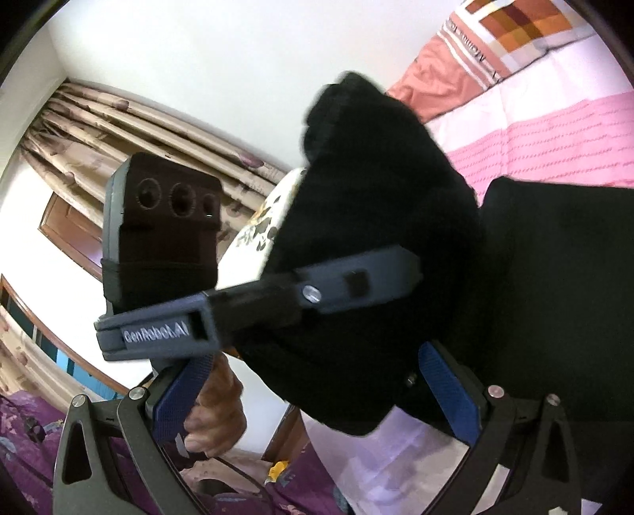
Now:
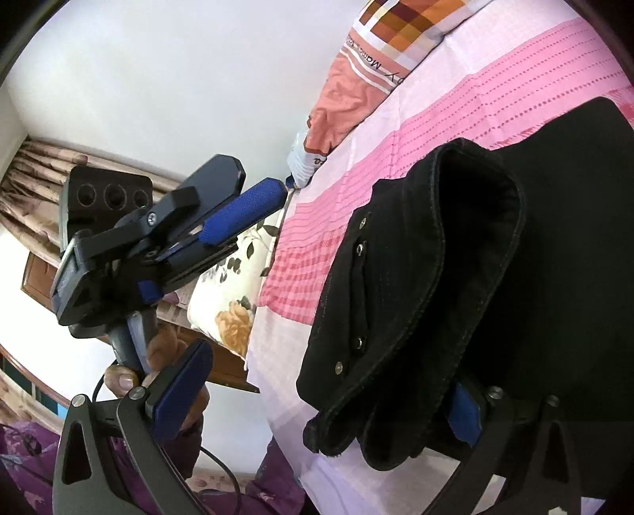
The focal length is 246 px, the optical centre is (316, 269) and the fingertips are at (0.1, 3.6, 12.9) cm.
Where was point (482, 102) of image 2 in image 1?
[605, 132]
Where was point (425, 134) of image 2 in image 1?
[543, 143]
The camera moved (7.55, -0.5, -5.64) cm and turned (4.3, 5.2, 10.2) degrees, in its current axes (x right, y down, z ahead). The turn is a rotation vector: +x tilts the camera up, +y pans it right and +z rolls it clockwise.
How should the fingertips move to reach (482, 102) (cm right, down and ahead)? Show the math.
In image 1: (605, 132)
Lens distortion: too large to triangulate
Depth by eye ≈ 15.5 cm
Right of the camera ≈ 16.3 cm
Down from the camera ≈ -16.5 cm
Offset = (right, down, depth) − fingertips = (16.3, -16.5, 15.5) − (0.1, 3.6, 12.9) = (16.2, -20.1, 2.6) cm
Is that point where the fingertips would close? no
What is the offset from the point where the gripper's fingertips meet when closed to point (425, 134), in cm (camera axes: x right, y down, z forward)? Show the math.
In image 1: (543, 143)
Lens distortion: too large to triangulate
Depth by eye ≈ 23.7 cm
Right of the camera ≈ 13.0 cm
Down from the camera ≈ -16.1 cm
Offset = (right, down, depth) − fingertips = (13.0, -16.1, 23.7) − (0.1, 3.6, 12.9) = (12.9, -19.7, 10.8) cm
Is that point where the fingertips would close? no
